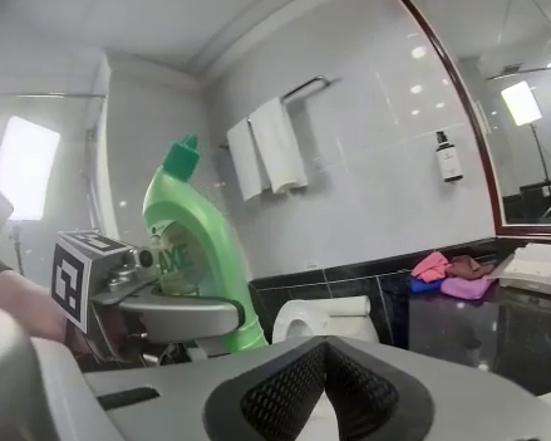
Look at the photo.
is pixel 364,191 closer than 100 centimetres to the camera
Yes
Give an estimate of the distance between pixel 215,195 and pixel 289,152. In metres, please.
I get 0.520 metres.
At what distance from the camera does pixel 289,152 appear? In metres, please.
Close to 0.730 metres.
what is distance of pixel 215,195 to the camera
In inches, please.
I'd say 41.9 inches.
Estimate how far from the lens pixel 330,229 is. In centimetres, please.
It's roughly 75.5 centimetres from the lens.
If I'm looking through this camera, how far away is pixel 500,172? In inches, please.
12.9 inches or so.
